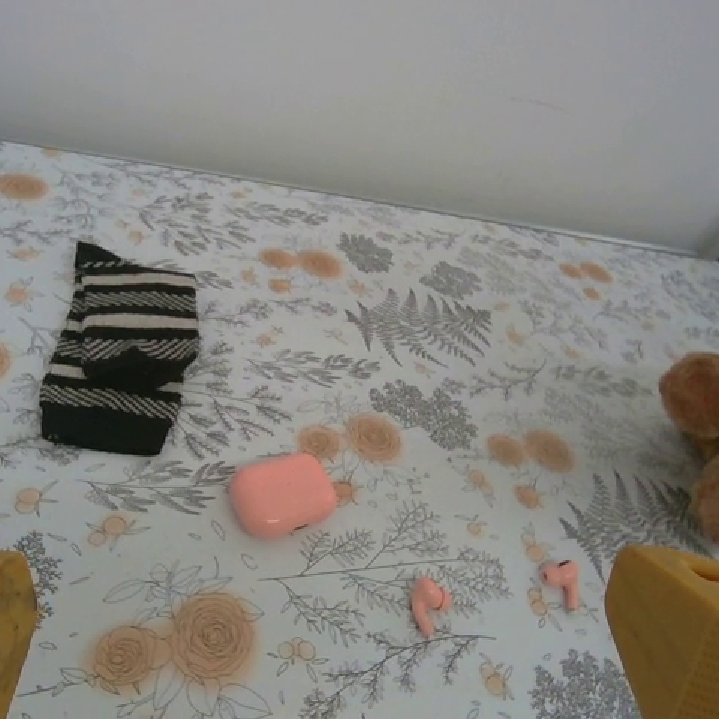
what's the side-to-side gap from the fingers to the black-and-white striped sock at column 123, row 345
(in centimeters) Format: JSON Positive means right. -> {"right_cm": -12.8}
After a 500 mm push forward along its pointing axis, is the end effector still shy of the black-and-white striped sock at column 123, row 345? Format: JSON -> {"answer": false}
